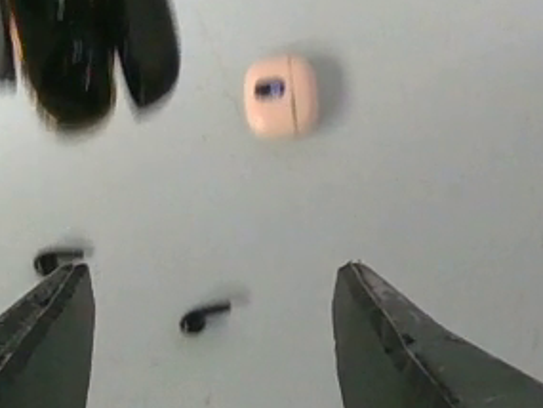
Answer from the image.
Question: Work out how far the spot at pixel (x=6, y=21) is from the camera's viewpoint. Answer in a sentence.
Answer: That's 220 mm.

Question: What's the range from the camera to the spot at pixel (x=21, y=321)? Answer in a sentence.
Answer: The depth is 110 mm.

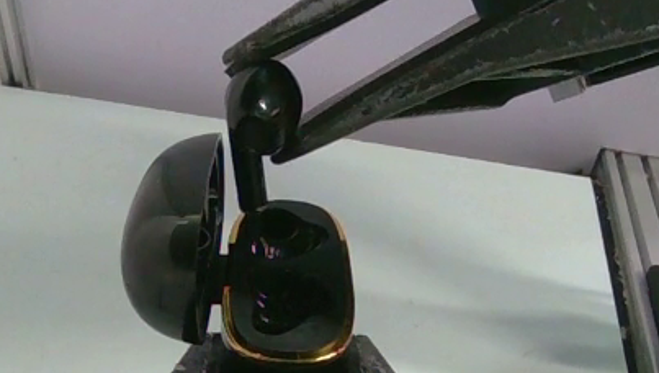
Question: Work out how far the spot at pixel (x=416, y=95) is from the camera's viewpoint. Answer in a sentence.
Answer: That's 134 mm.

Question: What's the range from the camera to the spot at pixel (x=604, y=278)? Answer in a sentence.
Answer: The depth is 655 mm.

